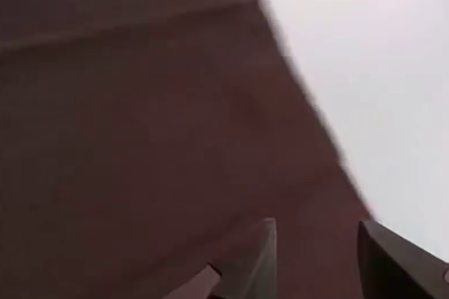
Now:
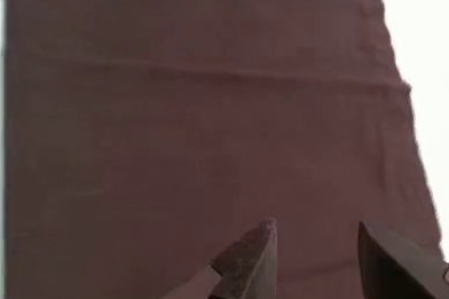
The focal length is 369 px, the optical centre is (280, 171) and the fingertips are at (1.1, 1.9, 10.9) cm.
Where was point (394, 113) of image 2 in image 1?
[258, 32]
